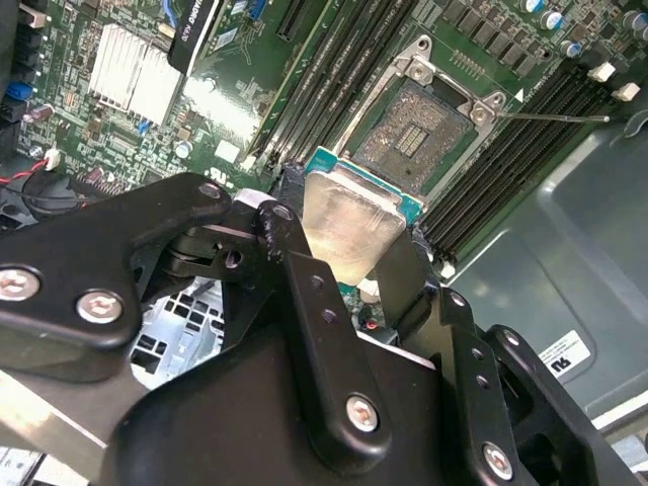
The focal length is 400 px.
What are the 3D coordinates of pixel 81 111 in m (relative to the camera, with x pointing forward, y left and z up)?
(0.245, 0.148, 0.080)

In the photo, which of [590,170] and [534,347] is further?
[590,170]

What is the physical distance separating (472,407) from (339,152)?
19.9 centimetres

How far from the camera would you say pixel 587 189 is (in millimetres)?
233

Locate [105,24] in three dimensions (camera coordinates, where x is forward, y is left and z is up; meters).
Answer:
(0.218, 0.119, 0.119)

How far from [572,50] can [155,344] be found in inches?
12.54

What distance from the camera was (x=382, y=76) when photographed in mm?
228

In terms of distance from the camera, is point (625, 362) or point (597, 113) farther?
point (597, 113)

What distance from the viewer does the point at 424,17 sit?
0.695 feet

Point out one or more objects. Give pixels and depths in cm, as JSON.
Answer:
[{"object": "cpu", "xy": [352, 225], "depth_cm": 14.9}, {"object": "thin lever rod", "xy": [558, 117], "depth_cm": 23.8}]

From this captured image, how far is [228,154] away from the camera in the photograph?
0.851 feet

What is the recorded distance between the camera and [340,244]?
154 mm

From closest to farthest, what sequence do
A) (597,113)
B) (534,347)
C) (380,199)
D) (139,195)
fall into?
1. (139,195)
2. (380,199)
3. (534,347)
4. (597,113)

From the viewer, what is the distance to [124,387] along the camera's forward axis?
0.061 m

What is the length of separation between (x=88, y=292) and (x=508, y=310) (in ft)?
0.772

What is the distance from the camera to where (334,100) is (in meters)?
0.236

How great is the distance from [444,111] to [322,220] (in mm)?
133

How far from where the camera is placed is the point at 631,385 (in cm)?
15.9
